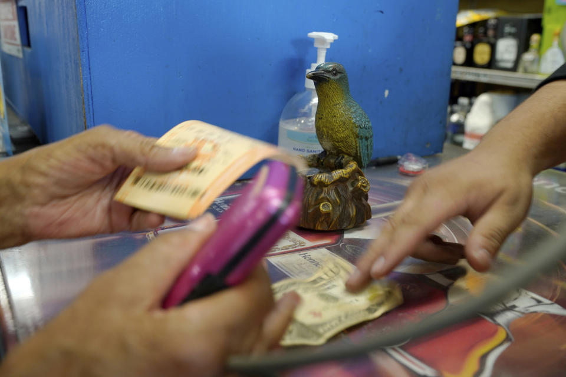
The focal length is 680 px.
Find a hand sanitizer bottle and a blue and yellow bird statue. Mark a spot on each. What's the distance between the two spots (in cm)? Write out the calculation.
Hand sanitizer bottle: at (304, 109), depth ≈ 92.7 cm
Blue and yellow bird statue: at (341, 116), depth ≈ 76.4 cm
Gap in the image plane ≈ 4.5 cm
Depth gap = 92.7 - 76.4 = 16.3 cm
Total distance = sqrt(gap in the image plane^2 + depth gap^2) = sqrt(4.5^2 + 16.3^2) = 16.9 cm
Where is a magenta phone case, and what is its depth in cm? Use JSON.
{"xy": [243, 234], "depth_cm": 46.9}
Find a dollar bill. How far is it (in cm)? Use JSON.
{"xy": [333, 303], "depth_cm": 60.3}
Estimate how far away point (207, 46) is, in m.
0.873
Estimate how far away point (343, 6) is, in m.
0.953
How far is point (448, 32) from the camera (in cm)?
107.2
